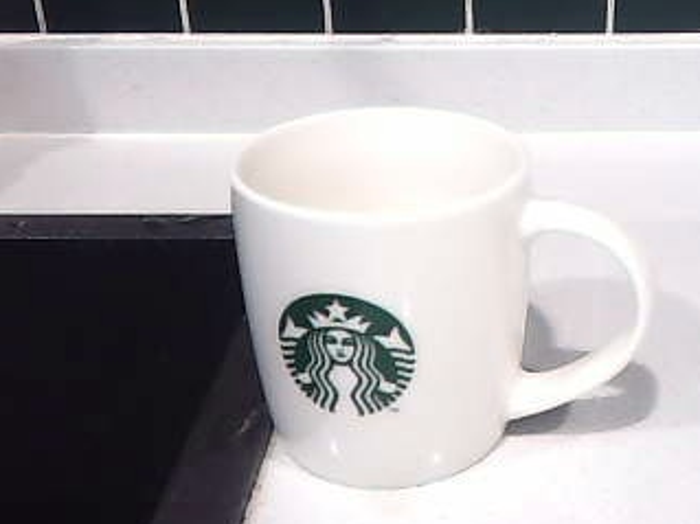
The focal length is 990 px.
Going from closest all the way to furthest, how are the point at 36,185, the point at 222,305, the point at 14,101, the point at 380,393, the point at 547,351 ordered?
the point at 380,393, the point at 547,351, the point at 222,305, the point at 36,185, the point at 14,101

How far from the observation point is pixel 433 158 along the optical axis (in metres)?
0.307

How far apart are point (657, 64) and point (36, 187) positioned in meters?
0.326

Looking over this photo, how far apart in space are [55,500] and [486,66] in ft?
1.009

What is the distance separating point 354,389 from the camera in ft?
0.910

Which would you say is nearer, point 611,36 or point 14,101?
point 611,36

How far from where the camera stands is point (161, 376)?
0.479 m

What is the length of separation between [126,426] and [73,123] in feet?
0.603

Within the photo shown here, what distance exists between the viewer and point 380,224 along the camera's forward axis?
25.2 cm

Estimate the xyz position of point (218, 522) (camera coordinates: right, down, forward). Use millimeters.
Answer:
(-35, 71, 286)

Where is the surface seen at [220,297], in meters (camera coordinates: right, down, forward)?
(-0.056, 0.015, 0.455)

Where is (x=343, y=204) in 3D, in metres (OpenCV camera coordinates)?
(-0.002, -0.018, 0.310)

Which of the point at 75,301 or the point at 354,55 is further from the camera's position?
the point at 354,55

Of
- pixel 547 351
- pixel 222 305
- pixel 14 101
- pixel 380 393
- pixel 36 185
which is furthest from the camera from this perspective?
pixel 14 101

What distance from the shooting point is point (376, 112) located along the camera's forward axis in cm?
31.8

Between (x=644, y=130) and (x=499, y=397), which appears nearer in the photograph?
(x=499, y=397)

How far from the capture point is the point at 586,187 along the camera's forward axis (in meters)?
0.486

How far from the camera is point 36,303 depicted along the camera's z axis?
1.544 feet

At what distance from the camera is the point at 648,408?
0.321 metres

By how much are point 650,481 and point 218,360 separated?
23.3 cm

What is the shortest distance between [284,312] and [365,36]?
30.5 centimetres

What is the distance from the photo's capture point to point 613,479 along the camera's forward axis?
0.962 ft

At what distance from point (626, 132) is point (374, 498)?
0.318 m
